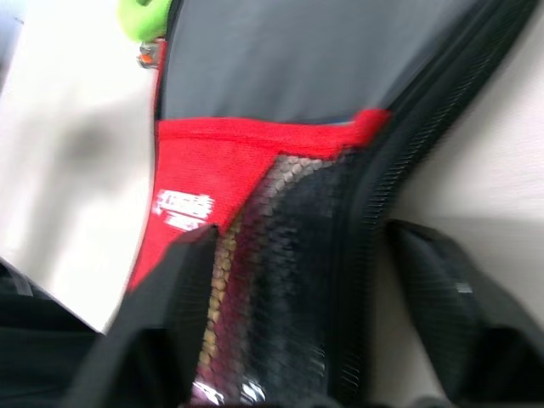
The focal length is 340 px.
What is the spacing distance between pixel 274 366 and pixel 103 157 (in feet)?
0.70

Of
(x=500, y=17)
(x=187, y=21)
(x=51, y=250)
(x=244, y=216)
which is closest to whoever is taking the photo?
(x=500, y=17)

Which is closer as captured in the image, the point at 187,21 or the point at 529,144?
the point at 529,144

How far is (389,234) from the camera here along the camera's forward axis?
9.6cm

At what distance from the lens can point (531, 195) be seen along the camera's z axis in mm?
87

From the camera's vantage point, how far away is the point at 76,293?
23.3cm

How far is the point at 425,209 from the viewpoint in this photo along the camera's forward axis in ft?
0.33

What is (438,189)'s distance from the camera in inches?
3.88

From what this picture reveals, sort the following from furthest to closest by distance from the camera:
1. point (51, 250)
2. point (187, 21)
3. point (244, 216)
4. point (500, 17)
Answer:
point (51, 250)
point (187, 21)
point (244, 216)
point (500, 17)

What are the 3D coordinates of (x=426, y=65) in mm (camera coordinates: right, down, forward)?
(41, -36, 87)

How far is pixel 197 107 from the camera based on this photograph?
152 millimetres

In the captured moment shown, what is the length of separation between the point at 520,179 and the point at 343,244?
51mm

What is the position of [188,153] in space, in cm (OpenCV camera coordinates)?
(-3.3, -2.1, 14.1)

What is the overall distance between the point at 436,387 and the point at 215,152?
0.10 m

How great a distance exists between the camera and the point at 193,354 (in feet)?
0.25

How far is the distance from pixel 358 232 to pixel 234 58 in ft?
0.32

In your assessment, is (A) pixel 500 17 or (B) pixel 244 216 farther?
(B) pixel 244 216

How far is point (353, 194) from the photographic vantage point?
89 millimetres

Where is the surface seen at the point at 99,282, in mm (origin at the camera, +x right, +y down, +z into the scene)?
(-110, 51, 218)

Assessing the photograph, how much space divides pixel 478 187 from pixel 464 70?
32mm

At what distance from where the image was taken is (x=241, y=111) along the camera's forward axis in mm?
131

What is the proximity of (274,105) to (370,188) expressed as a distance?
5.3cm
